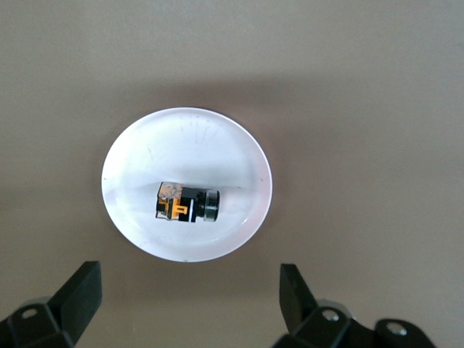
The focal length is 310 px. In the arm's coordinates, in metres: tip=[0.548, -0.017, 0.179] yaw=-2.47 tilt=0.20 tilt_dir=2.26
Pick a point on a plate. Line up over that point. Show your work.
Plate: pixel (192, 147)
Going straight down, the gripper lands at: (200, 162)
Offset right in the picture: about -0.009 m
Offset up in the picture: about 0.017 m
Picture right, in the arm's axes = (cos(yaw), sin(yaw)) = (cos(-2.47), sin(-2.47)) = (-0.783, -0.622)
Picture up, in the arm's axes = (-sin(yaw), cos(yaw)) = (0.622, -0.783)
Move = offset right * picture right + offset up * picture up = -0.009 * (-0.783, -0.622) + 0.017 * (0.622, -0.783) = (0.018, -0.008) m
New position = tip + move = (0.548, -0.017) + (0.018, -0.008) = (0.566, -0.025) m
Length of the move = sqrt(0.018^2 + (-0.008)^2) = 0.01970 m
Lined up before moving (within 0.02 m)? 0.01970 < 0.02, so yes
